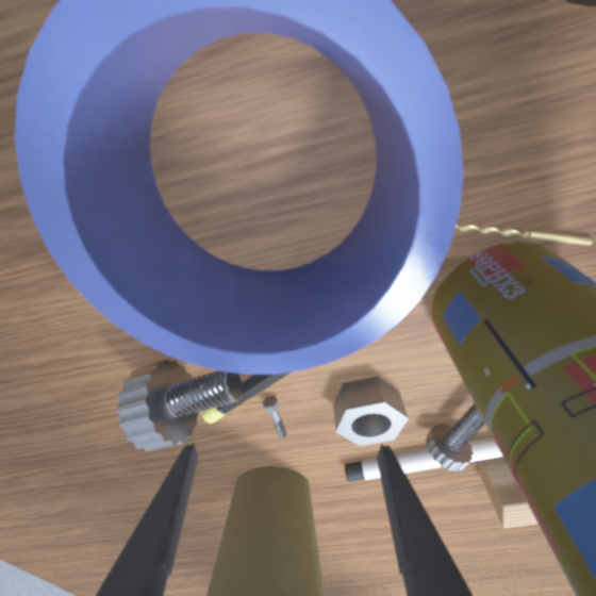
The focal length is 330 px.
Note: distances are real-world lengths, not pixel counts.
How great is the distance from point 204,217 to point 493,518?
12.59 inches

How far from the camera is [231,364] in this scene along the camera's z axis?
9.8 centimetres

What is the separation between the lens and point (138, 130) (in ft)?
0.316

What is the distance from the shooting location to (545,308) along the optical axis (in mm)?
94

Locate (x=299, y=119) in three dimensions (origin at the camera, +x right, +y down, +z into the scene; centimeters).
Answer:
(0.1, -5.6, 10.4)

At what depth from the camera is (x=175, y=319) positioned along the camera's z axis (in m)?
0.095

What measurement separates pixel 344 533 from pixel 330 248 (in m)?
0.273

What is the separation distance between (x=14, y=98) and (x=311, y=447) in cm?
21.2

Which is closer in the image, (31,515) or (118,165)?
(118,165)

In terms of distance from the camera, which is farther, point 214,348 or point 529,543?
point 529,543

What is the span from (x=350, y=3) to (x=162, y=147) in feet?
0.254

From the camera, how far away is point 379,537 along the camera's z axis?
0.952ft

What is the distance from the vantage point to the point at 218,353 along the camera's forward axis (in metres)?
0.096

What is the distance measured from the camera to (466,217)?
122 mm

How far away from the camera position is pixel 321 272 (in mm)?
122

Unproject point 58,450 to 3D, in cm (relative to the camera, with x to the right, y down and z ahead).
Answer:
(-15.3, 9.7, 21.1)
